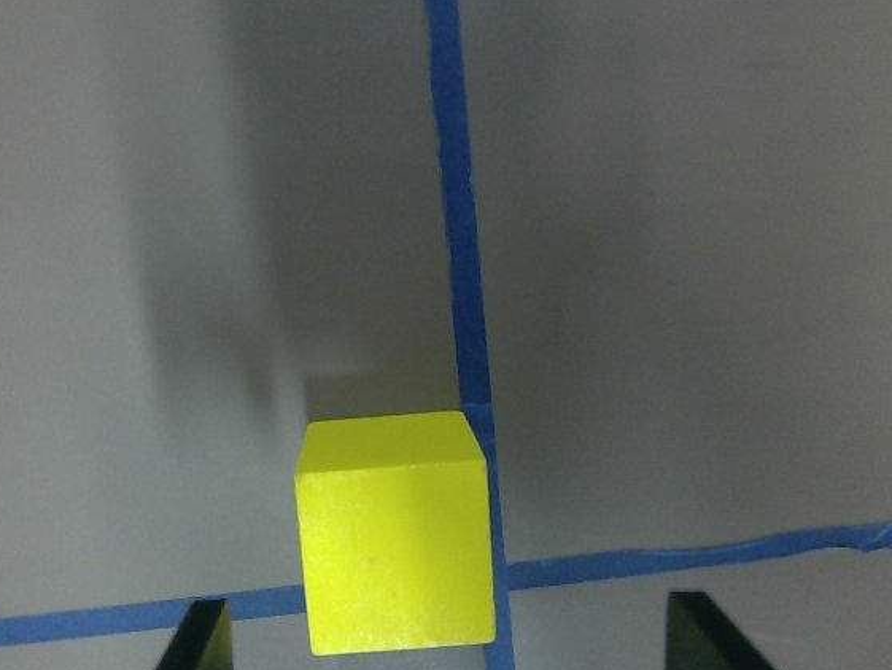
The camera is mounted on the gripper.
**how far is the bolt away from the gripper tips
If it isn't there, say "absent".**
absent

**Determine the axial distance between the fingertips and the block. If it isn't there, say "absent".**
Around 32 mm to go.

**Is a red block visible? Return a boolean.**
false

